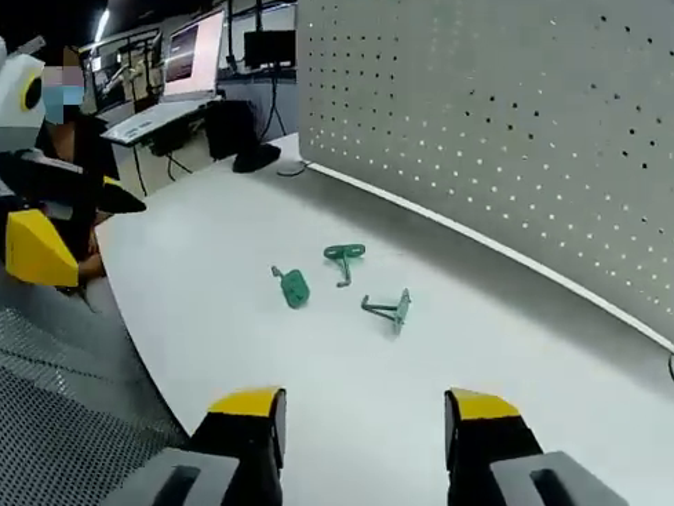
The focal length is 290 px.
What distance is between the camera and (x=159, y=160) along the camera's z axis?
9.017 feet

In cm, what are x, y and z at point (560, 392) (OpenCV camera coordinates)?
(19.4, 12.5, 17.9)

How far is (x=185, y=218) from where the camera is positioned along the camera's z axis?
399 mm

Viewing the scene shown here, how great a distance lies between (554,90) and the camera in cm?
19.0

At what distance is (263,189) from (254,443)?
0.430 meters

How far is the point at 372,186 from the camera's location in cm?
44.7

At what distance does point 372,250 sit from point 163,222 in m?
0.320

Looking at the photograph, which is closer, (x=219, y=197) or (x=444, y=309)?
(x=444, y=309)

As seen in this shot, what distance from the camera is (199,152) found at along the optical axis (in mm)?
2797

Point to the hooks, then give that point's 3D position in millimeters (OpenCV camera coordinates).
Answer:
(389, 310), at (48, 54, 263)

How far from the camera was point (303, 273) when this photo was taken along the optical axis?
0.307 metres

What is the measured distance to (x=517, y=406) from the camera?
0.179 meters

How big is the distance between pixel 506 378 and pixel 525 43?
318 mm

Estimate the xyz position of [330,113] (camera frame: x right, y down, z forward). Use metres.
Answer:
(-0.014, -0.215, 0.416)

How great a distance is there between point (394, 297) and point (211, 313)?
182mm

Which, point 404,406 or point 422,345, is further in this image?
point 422,345

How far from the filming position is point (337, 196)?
0.430 m

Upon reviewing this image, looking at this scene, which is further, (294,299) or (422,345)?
(294,299)
